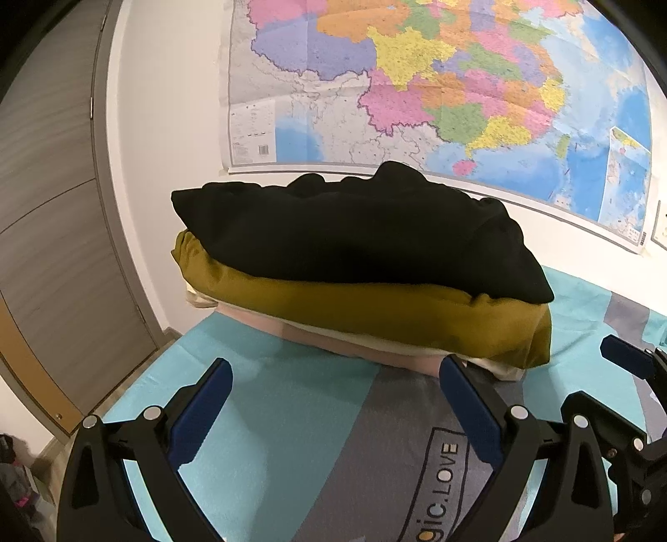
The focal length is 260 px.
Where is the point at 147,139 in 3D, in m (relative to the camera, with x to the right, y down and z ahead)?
(-0.660, -0.520, 0.629)

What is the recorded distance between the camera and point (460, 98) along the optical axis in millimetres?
282

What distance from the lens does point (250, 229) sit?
0.872 feet

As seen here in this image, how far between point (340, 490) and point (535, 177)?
18.75 inches

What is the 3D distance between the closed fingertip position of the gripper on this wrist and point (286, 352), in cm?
14.7

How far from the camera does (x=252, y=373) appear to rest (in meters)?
0.240

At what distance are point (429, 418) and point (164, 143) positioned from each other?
0.946m

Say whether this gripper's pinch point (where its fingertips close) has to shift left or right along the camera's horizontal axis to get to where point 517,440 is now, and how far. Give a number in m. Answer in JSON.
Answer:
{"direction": "right", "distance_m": 0.059}

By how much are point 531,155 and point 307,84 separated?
0.405 metres

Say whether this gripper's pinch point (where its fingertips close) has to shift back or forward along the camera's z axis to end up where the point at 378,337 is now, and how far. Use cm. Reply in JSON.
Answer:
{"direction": "forward", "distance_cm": 9.5}

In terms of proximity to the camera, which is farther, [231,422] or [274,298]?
[274,298]

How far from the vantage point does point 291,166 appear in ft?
1.572

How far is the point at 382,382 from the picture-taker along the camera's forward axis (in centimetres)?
23.2

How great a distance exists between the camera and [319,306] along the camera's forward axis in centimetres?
23.3

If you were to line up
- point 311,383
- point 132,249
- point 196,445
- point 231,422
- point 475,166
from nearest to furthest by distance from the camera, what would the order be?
point 196,445 → point 231,422 → point 311,383 → point 475,166 → point 132,249

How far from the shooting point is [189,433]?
6.6 cm

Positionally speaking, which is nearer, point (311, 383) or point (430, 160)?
point (311, 383)

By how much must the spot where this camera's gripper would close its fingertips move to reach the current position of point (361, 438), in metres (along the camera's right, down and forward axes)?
(0.023, 0.089, 0.053)

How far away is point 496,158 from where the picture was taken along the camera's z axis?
0.309m

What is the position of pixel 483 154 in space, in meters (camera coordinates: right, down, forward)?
(0.237, -0.207, 0.317)

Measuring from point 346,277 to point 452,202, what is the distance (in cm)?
12.0

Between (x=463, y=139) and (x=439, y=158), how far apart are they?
5.4 centimetres

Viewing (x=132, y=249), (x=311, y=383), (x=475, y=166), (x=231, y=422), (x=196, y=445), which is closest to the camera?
(x=196, y=445)

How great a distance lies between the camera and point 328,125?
40.3 centimetres

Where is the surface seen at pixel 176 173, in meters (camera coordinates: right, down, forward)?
(-0.491, -0.354, 0.648)

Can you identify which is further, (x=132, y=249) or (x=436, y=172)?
(x=132, y=249)

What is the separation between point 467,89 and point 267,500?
21.14 inches
